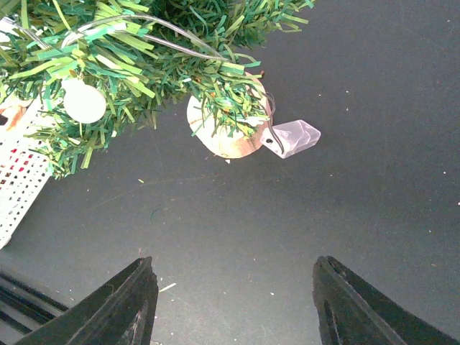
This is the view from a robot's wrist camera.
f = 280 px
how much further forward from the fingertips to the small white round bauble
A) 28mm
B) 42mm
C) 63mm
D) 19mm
B)
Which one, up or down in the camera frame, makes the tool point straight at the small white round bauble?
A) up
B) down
A)
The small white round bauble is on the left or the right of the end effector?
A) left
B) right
A)
